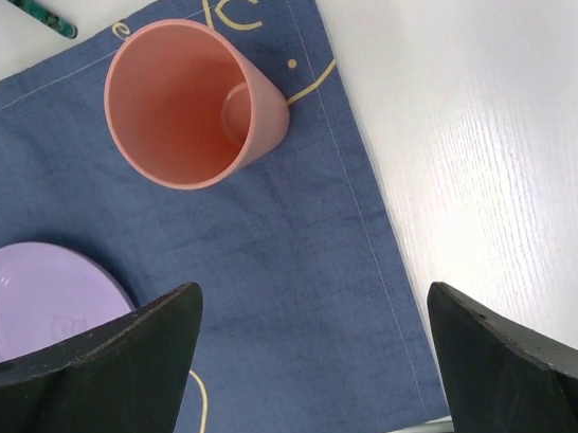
Prompt: The cup is the destination. Which way should the plate near [50, 294] be pushed: left or right?
Response: right

Prompt: In the wrist camera image, which vertical direction is the plate near [50, 294] from the cup? Reply with down or up.
Response: down

